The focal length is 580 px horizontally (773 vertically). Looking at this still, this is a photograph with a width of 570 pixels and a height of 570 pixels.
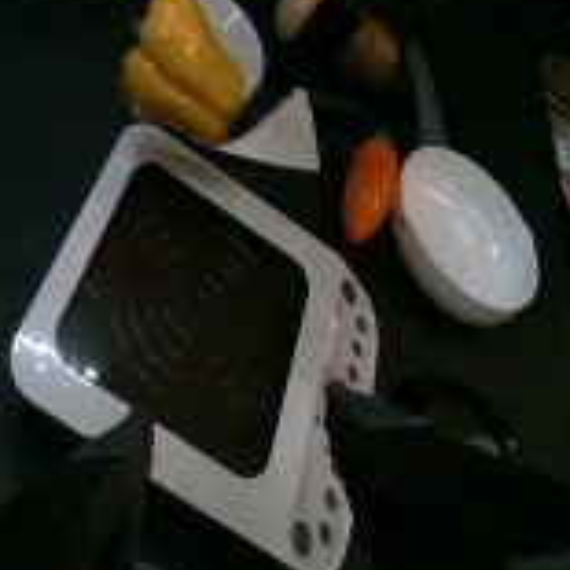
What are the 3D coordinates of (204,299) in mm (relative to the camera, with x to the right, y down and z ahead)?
(-40, 6, 282)

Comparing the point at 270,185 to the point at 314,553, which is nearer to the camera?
the point at 314,553

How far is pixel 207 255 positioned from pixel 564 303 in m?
0.295

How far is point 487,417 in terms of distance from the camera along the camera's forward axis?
0.368 metres

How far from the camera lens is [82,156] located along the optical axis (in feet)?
1.044

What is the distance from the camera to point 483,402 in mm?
370

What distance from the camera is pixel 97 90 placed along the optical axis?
34.1 centimetres

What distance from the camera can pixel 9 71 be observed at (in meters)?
0.320

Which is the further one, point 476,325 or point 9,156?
point 476,325

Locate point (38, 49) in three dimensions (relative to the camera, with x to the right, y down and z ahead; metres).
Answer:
(-0.146, -0.105, 0.335)

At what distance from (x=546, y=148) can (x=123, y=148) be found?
0.387 metres

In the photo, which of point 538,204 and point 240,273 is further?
point 538,204

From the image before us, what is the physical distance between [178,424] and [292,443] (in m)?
0.055

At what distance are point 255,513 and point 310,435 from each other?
0.146 ft

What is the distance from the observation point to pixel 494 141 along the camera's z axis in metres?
0.497

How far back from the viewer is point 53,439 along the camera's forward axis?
251mm

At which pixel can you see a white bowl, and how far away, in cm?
(468,229), 42.3 cm

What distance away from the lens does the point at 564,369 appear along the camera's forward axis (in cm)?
42.2
